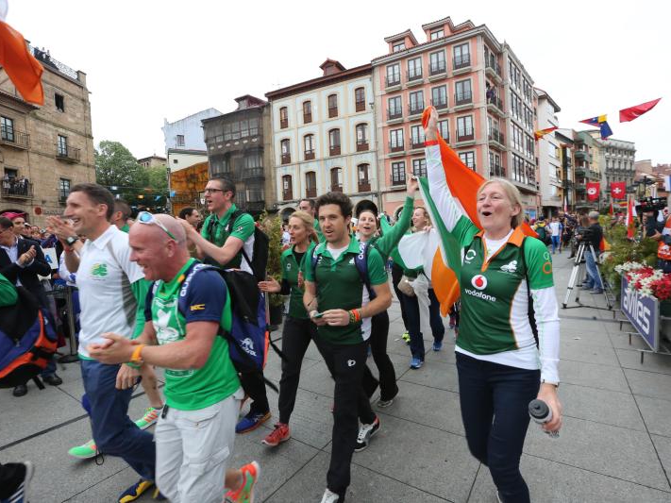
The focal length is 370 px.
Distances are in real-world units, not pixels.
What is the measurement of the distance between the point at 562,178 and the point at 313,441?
6058 cm

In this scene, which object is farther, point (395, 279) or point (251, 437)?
point (395, 279)

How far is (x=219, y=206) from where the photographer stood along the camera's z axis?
3.49 m

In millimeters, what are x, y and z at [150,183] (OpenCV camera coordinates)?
(-24249, -8946, 48915)

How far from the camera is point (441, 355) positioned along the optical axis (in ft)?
17.3

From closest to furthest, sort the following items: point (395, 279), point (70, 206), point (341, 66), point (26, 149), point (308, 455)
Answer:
point (70, 206)
point (308, 455)
point (395, 279)
point (26, 149)
point (341, 66)

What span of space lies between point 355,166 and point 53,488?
31635 mm

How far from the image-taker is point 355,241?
287cm

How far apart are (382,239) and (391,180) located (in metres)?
29.2

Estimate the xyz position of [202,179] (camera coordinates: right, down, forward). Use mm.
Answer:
(-15272, -8269, 42753)

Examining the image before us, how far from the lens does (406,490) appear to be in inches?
102

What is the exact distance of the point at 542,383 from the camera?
1.83 meters

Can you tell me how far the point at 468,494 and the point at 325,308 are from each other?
160 cm

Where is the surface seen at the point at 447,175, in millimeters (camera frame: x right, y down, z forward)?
(906, -617, 2967)

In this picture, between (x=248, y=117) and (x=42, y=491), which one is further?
(x=248, y=117)

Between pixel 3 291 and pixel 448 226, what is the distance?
334cm

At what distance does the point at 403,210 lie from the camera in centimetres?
337

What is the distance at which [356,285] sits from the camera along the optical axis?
2758mm

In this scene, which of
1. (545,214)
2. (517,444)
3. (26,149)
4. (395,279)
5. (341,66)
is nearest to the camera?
(517,444)

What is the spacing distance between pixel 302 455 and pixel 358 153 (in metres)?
31.3

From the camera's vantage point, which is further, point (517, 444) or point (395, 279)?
point (395, 279)

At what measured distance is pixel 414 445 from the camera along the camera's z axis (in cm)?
311

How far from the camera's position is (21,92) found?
352 centimetres
